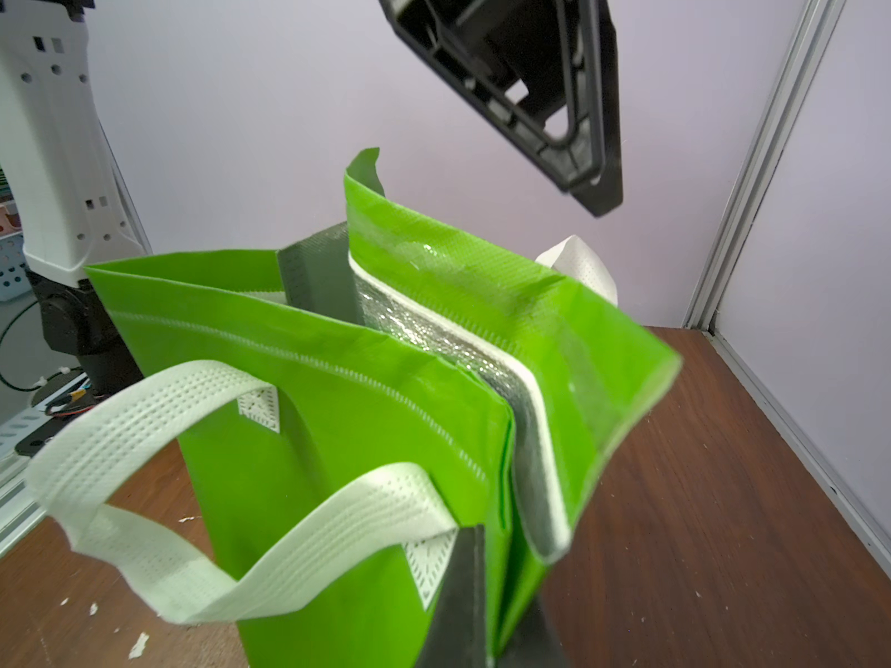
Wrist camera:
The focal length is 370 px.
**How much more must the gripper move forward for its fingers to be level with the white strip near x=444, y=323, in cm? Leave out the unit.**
3.0

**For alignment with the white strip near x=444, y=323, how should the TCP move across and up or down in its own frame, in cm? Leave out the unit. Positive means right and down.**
[-0.7, -4.5]

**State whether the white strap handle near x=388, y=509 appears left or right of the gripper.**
left

